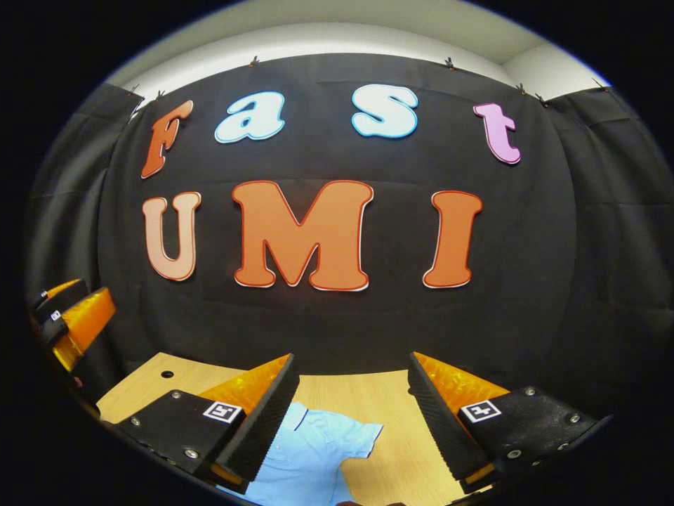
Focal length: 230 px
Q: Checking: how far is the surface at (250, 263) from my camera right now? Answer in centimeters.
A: 55.2 centimeters
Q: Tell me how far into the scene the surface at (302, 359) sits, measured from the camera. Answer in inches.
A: 24.4 inches
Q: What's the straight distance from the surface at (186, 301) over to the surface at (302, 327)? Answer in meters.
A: 0.382 meters
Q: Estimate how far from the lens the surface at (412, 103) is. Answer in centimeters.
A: 52.2 centimeters
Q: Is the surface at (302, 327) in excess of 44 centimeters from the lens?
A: Yes
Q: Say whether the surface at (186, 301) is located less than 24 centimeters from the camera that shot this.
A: No
